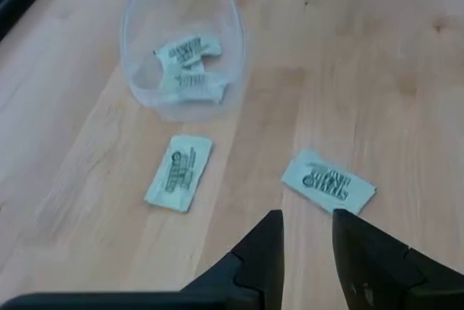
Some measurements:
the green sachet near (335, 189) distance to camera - 221 mm.
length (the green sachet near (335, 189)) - 59 mm.
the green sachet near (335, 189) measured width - 31 mm.
